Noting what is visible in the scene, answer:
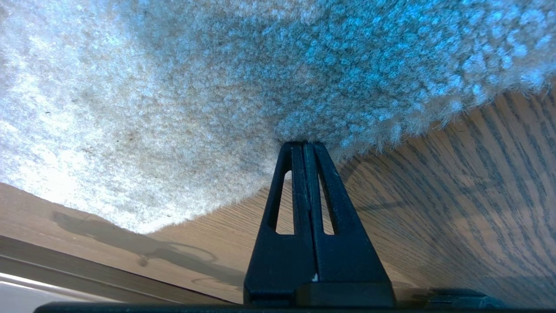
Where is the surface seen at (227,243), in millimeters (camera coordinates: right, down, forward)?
(-51, 84, 278)

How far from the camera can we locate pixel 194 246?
0.313m

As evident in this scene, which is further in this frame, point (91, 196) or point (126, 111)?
point (91, 196)

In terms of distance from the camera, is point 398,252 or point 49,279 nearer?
point 398,252

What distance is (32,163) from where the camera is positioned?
20.4cm

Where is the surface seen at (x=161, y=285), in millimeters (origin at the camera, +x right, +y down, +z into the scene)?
(-272, 292, 644)

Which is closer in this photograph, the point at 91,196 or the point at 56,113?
the point at 56,113

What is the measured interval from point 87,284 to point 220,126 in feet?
2.002

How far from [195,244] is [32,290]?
1.444ft

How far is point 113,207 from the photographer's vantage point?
246 mm

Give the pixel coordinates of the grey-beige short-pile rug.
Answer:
[369,134]

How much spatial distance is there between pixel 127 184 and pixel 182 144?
82 mm

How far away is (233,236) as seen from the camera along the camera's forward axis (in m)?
0.257

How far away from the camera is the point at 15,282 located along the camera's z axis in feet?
1.632

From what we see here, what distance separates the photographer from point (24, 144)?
184 mm

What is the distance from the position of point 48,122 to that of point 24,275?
528 mm

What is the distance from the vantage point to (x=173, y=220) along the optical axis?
245 millimetres

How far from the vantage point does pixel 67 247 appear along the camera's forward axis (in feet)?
1.649
